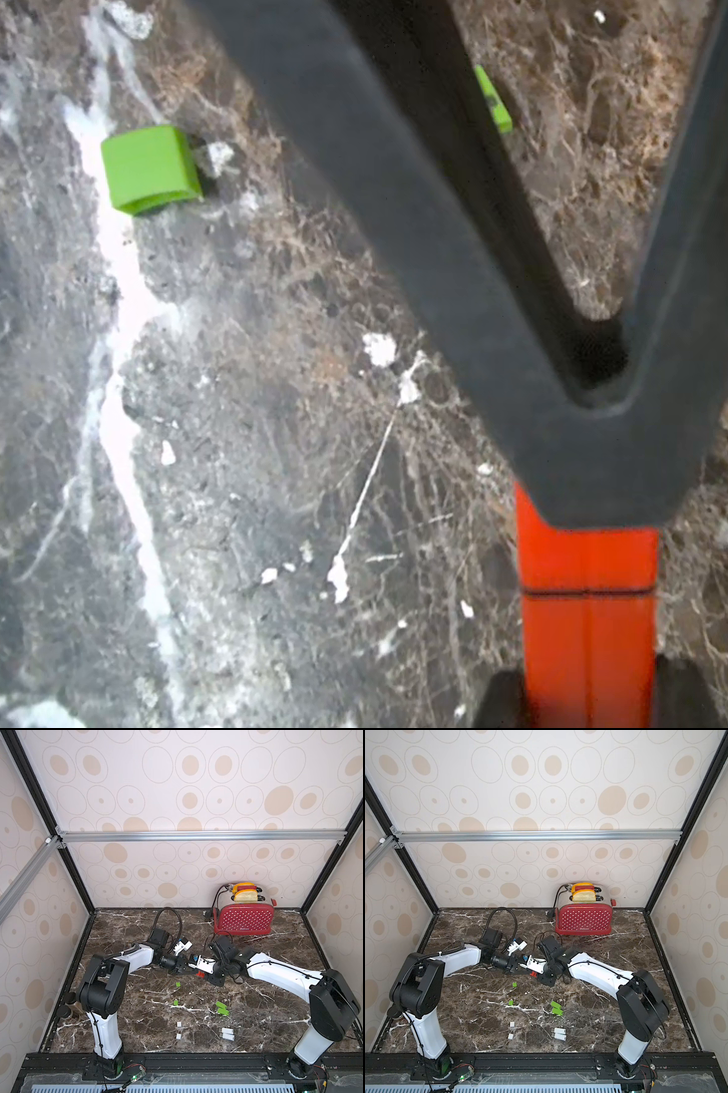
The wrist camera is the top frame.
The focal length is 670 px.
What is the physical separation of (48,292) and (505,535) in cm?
13.0

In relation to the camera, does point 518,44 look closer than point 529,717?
No

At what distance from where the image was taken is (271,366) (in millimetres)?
194

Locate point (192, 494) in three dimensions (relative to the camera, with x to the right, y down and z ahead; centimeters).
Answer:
(-3.9, 3.0, 19.9)

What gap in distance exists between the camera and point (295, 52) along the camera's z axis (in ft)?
0.169

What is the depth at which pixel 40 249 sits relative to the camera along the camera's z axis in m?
0.207

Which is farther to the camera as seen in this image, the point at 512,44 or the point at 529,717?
the point at 512,44

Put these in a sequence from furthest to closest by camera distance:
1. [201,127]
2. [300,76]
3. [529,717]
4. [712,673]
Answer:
[201,127]
[712,673]
[529,717]
[300,76]

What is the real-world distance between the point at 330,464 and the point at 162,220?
2.89 inches

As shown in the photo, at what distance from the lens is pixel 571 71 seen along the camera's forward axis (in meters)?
0.176

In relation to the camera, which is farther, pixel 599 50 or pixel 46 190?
pixel 46 190

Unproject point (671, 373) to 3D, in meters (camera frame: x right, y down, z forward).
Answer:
(0.028, 0.001, 0.059)

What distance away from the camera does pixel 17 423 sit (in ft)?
0.683

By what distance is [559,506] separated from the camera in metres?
0.071

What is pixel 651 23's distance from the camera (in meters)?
0.170

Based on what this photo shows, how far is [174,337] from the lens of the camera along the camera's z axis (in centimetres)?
19.9

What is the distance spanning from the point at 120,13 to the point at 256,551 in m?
0.135

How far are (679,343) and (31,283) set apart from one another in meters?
0.185

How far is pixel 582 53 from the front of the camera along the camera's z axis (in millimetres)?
175

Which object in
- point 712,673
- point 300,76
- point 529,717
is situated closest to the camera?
point 300,76

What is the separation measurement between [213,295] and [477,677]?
0.116m

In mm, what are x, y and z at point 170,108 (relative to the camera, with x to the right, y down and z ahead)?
(-47, -63, 199)

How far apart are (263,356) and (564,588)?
126 mm
